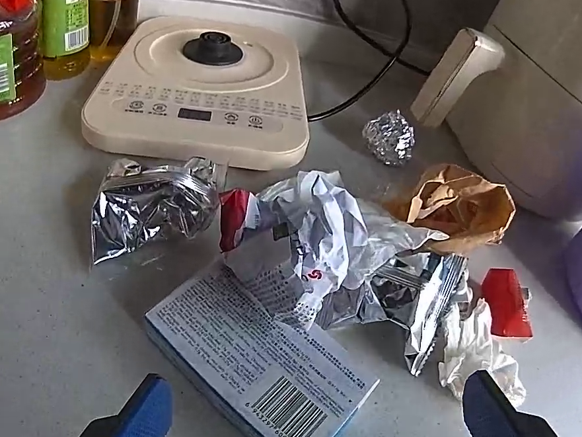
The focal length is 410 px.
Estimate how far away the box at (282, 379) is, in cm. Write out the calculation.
Physical size ≈ 10.3 cm
Endpoints: (180, 286), (340, 433)
Size in the image = √((340 - 180)² + (433 - 286)²) = 217 px
Distance from the camera = focal length × physical size / size in the image = 410 × 10.3 / 217 = 19.5 cm
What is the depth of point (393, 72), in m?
0.453
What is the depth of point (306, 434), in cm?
17.0
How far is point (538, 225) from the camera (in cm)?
37.5
